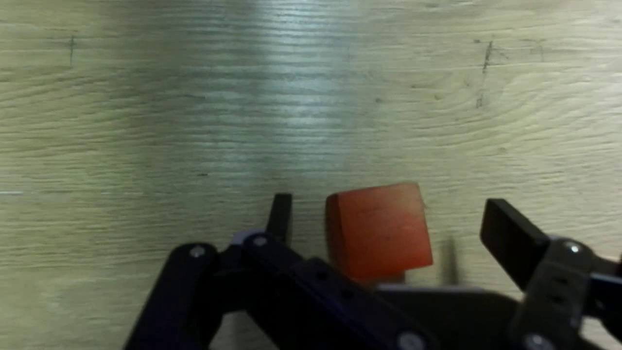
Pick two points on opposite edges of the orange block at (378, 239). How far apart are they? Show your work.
Real size ≈ 4.6 cm
Opposite edges: (369, 187), (385, 278)
Apparent size = √((385 − 369)² + (278 − 187)²) = 92 px
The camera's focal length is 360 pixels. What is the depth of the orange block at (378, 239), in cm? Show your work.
Depth = focal length × real size ÷ apparent size = 360 × 4.6 ÷ 92 = 18.0 cm
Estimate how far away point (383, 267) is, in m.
0.179
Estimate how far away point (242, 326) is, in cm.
19.7
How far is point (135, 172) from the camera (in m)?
0.201
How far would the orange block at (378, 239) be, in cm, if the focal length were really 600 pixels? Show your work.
Depth = focal length × real size ÷ apparent size = 600 × 4.6 ÷ 92 = 30.0 cm
